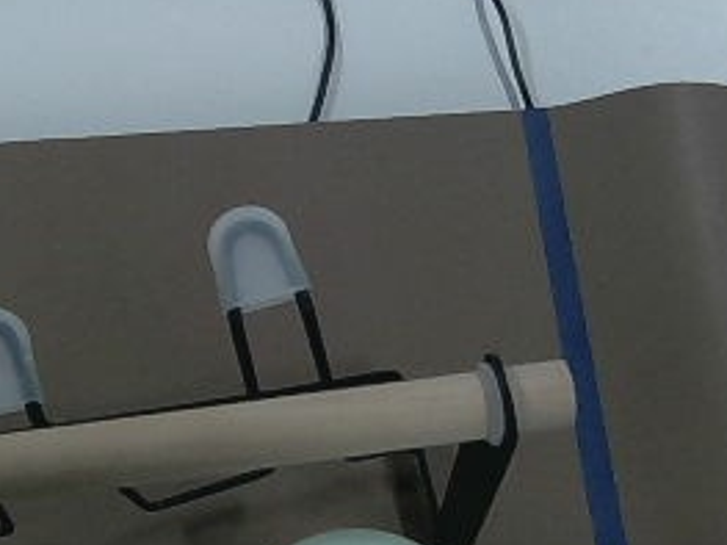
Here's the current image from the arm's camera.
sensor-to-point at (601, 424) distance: 45 cm
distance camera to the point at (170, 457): 25 cm
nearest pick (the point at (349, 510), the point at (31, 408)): the point at (31, 408)
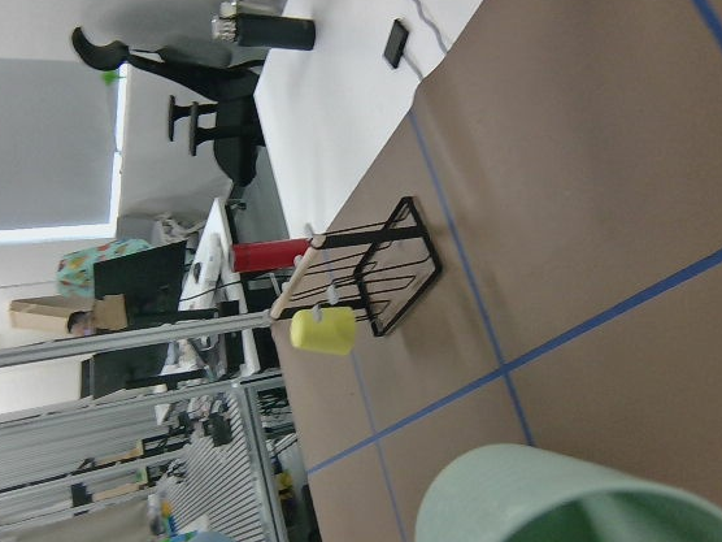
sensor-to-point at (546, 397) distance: 72 cm
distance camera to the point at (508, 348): 78 cm
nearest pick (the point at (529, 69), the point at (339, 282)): the point at (529, 69)
